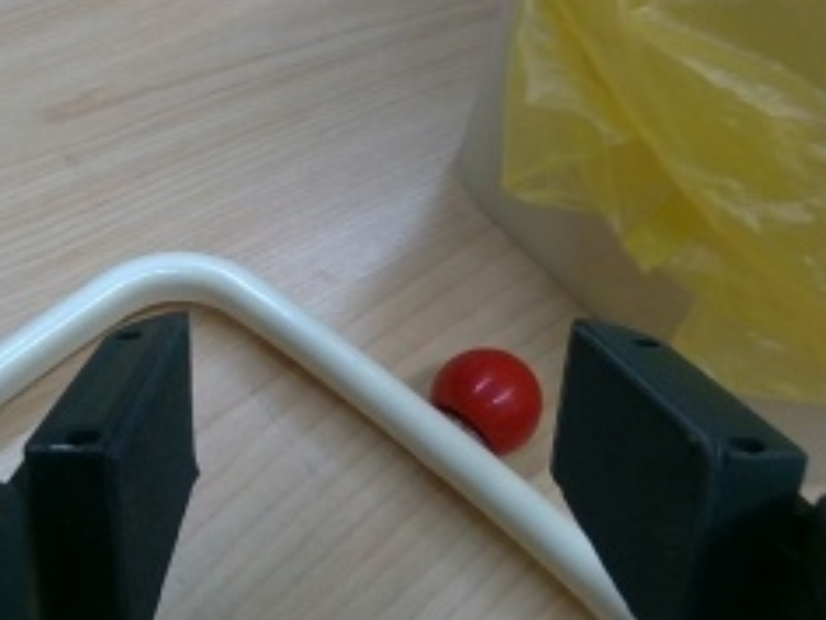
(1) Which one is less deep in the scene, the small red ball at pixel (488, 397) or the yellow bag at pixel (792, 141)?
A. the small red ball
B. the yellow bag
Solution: B. the yellow bag
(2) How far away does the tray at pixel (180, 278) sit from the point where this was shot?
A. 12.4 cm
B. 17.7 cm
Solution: B. 17.7 cm
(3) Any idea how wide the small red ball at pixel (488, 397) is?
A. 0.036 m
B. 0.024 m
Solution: B. 0.024 m
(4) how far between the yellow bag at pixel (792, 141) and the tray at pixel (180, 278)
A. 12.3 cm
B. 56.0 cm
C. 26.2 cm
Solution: A. 12.3 cm
